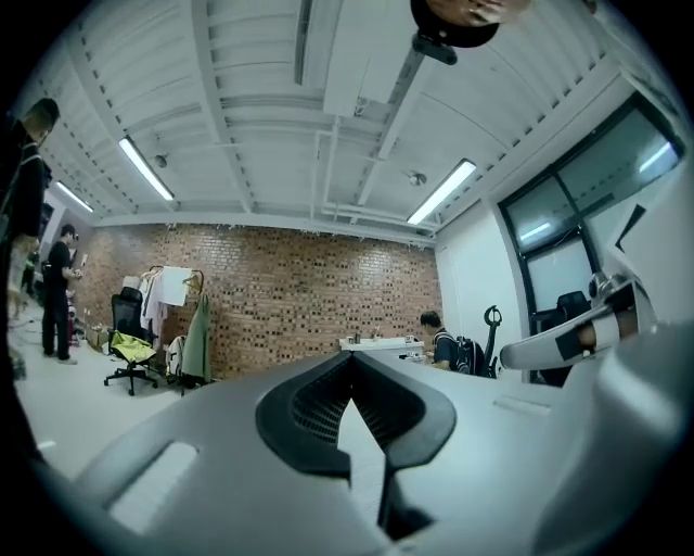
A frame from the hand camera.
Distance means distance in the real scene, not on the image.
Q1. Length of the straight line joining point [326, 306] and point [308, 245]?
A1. About 942 millimeters apart.

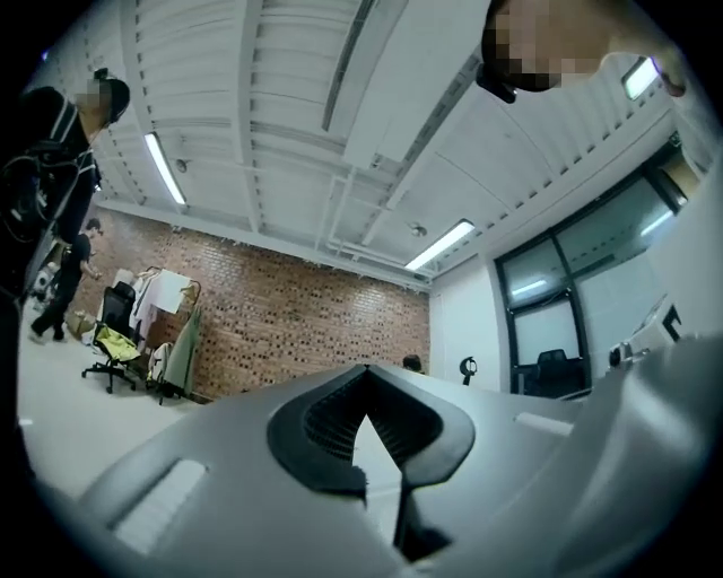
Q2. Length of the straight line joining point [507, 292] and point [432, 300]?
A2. About 1350 millimeters apart.

